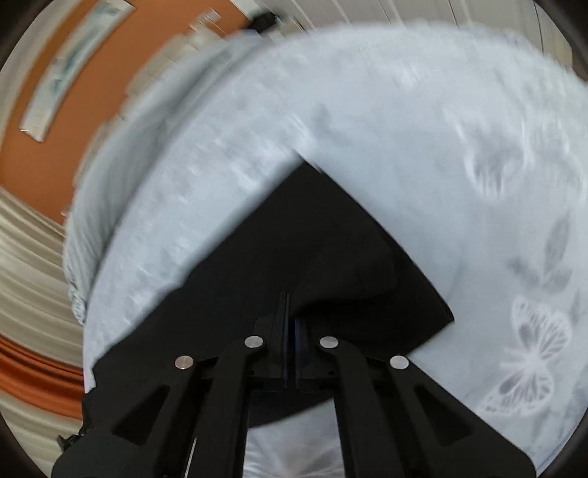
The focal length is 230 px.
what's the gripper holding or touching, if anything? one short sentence Its fingertips appear to be touching a black cloth, but I can't tell if they're gripping it.
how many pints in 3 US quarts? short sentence There are 6 pints in 3 US quarts.
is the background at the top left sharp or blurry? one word Blurry
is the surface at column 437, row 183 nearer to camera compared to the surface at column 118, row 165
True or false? True
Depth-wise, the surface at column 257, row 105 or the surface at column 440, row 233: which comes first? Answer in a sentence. It's the surface at column 440, row 233.
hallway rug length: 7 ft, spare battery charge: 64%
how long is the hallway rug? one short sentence The hallway rug is 7 ft long.
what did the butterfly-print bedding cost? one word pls Unknown
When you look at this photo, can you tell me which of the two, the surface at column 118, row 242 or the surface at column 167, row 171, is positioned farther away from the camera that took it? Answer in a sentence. The surface at column 118, row 242 is deeper.
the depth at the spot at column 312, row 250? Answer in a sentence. That's 16.3 cm.
